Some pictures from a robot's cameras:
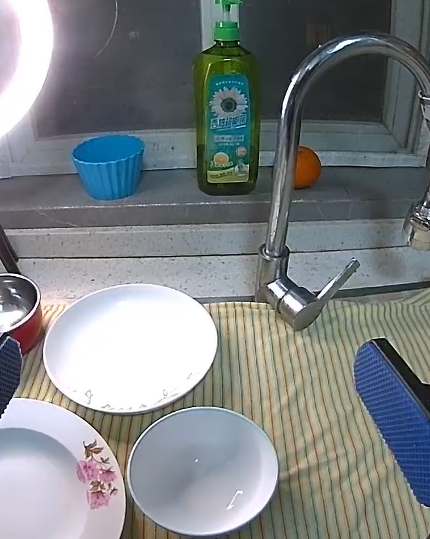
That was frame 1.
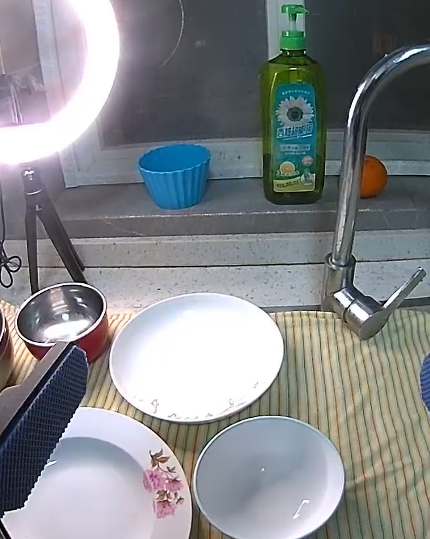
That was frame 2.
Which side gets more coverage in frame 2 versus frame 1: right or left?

Left.

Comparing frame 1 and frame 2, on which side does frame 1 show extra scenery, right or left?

Right.

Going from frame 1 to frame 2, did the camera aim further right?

No.

